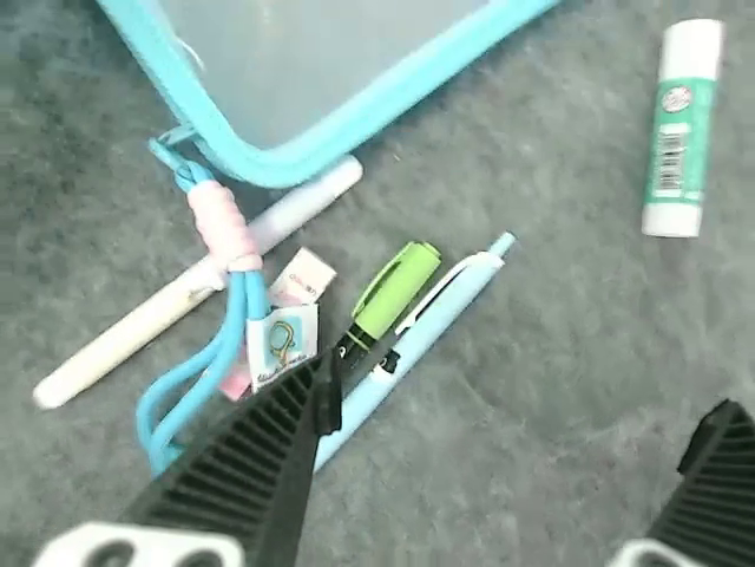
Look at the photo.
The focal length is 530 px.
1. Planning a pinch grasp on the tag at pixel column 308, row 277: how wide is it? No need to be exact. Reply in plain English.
I'd put it at 21 mm.
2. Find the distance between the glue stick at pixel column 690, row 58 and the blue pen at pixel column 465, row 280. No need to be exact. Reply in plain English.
I'd say 121 mm.
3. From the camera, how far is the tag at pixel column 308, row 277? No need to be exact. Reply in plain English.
It's about 191 mm away.
